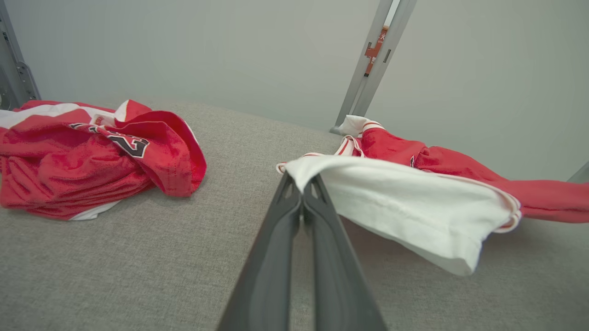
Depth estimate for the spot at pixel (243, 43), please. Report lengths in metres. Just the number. 0.607
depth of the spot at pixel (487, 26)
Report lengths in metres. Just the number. 0.556
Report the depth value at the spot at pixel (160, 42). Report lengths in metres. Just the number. 0.604
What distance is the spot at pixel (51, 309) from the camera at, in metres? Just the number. 0.129
